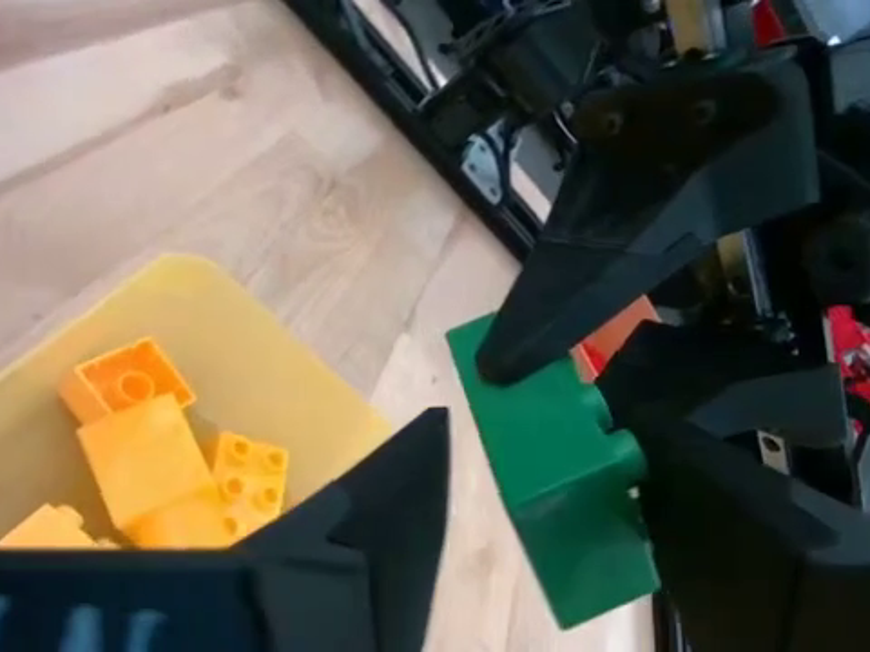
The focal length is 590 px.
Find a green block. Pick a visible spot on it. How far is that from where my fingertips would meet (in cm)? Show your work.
Where the fingertips would meet: pixel (537, 429), depth ≈ 10.9 cm
Green block: pixel (570, 468), depth ≈ 9.2 cm
Forward = object depth − fingertip depth = 9.2 − 10.9 = -1.7 cm
Right of the fingertips ≈ 0.3 cm
Down from the fingertips ≈ 0.3 cm
Straight-line distance = √(forward² + right² + down²) = √((-1.7)² + 0.3² + 0.3²) = 1.8 cm
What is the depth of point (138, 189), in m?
0.28
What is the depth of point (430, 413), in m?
0.10
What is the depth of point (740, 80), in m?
0.11
